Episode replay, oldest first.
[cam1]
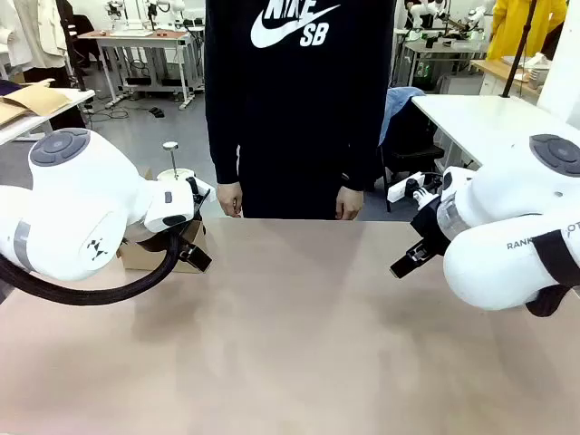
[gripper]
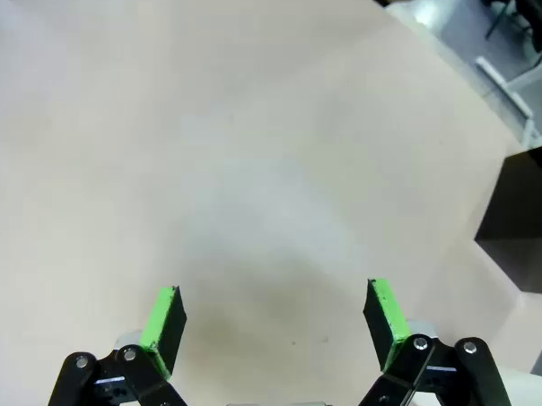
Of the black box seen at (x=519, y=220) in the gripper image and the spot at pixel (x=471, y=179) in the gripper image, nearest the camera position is the black box seen at (x=519, y=220) in the gripper image.
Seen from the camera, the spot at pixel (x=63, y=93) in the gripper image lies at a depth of 237 millimetres.
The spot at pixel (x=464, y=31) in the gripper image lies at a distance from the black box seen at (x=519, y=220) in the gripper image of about 1846 millimetres.
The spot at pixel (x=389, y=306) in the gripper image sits 112 millimetres from the camera.
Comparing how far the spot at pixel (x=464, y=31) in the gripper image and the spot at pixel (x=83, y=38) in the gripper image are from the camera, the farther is the spot at pixel (x=464, y=31) in the gripper image.
